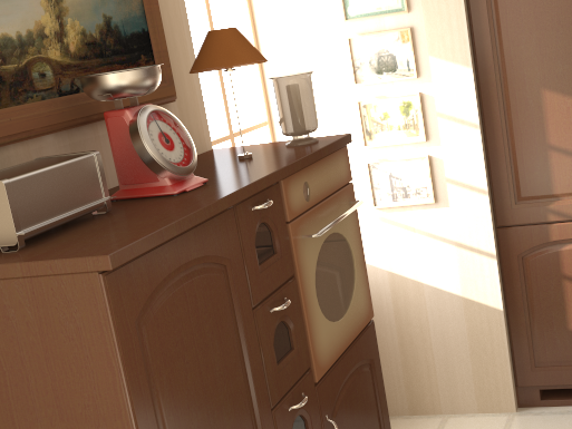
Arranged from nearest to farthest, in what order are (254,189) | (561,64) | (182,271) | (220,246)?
(182,271) → (220,246) → (254,189) → (561,64)

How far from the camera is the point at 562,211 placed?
12.7ft

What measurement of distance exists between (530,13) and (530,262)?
992 millimetres

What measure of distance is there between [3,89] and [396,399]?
2428 millimetres

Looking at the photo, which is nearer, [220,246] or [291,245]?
[220,246]

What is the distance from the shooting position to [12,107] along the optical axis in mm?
2447

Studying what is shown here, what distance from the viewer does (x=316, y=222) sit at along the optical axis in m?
2.94

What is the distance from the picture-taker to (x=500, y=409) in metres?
4.11

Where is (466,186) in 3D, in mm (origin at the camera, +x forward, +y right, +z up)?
(3944, 728, 113)

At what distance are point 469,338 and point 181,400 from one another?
219 centimetres

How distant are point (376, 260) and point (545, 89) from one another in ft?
3.28

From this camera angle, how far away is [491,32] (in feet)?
12.5

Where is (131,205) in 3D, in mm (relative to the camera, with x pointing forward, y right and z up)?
(2464, -374, 21)

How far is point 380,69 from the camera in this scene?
3960mm

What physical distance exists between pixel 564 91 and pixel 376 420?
147 cm

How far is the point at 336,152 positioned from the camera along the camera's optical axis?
316cm

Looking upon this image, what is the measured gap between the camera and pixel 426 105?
3.93 meters

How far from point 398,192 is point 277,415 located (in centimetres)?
167

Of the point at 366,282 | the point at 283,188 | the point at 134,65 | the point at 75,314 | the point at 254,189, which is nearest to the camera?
the point at 75,314

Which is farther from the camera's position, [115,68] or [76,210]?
[115,68]

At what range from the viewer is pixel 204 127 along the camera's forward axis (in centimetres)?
341

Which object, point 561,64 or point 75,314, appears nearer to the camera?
point 75,314

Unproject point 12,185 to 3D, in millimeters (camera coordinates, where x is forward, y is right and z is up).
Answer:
(2086, -551, 58)
